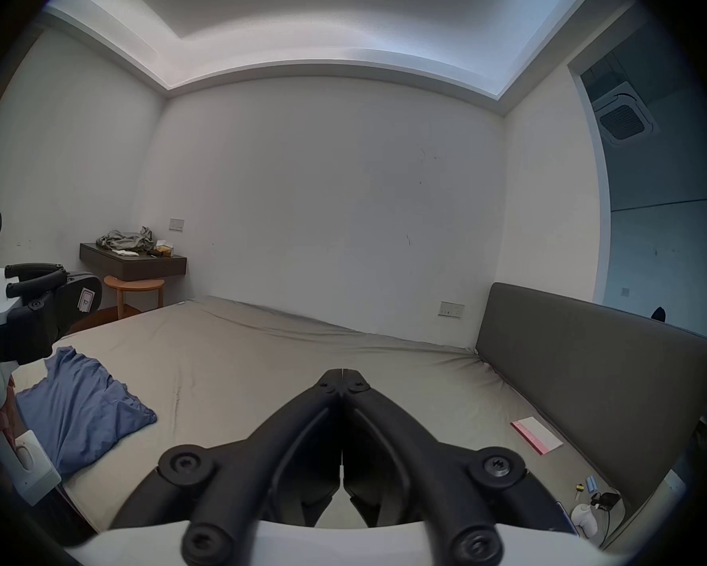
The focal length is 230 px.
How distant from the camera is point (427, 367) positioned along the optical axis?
1095mm

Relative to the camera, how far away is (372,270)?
1.432 m

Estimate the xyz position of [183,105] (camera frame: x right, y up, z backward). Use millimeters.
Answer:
(-1635, 1714, -1302)

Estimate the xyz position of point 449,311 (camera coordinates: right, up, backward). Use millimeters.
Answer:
(652, -192, -1443)

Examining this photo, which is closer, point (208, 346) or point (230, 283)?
point (208, 346)

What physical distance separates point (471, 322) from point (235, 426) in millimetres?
1499

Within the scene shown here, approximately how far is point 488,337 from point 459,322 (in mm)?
234

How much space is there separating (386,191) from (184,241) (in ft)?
5.221

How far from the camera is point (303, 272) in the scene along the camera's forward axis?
1450 millimetres

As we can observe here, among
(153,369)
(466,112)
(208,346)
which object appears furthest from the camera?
(466,112)

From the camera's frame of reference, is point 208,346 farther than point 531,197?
No

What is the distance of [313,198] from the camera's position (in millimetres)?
1394

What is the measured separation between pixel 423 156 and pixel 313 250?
988 millimetres

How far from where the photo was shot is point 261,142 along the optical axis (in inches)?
53.34

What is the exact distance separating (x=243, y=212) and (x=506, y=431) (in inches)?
73.84

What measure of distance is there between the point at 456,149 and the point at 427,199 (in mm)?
470

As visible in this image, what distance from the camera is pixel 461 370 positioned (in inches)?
42.97

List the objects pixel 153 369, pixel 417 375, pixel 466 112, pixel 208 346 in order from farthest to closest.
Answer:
pixel 466 112 > pixel 417 375 > pixel 208 346 > pixel 153 369

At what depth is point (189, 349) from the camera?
0.742 m

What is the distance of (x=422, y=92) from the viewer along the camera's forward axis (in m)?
1.268

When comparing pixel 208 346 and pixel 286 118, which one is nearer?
pixel 208 346

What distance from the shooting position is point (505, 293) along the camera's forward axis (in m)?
1.186

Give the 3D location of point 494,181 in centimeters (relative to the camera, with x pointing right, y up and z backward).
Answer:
(102.8, 72.3, -133.4)
